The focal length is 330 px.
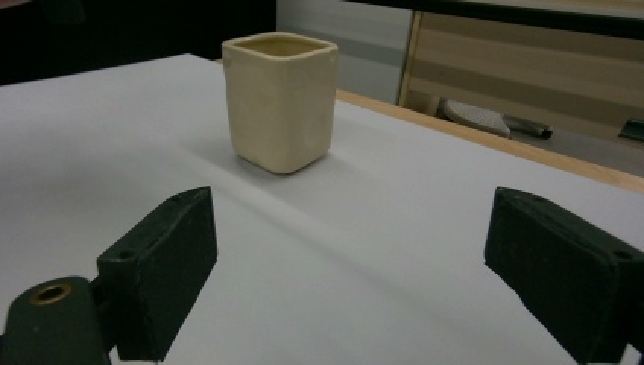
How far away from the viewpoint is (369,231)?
0.249 metres

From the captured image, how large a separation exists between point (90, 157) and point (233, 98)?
0.516 ft

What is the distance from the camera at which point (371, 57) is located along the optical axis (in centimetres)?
151.2

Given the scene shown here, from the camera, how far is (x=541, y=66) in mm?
1156

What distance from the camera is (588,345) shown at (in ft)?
0.218

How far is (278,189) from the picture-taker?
11.37 inches

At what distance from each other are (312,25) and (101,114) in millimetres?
1419

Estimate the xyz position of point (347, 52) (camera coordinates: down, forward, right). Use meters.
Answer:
(-0.619, 1.575, 0.123)

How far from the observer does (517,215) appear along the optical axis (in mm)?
85

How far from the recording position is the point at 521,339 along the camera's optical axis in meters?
0.181

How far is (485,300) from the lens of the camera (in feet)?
0.664

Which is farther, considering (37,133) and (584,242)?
(37,133)

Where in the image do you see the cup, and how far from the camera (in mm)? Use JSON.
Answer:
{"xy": [281, 98], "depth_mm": 256}

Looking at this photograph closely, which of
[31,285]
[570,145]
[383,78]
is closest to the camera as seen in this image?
[31,285]

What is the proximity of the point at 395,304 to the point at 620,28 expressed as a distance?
997 millimetres

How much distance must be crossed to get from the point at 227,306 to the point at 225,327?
0.014m

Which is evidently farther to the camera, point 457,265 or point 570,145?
point 570,145

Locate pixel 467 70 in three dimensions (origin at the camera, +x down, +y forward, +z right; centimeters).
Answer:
(-44.8, 132.3, 58.7)
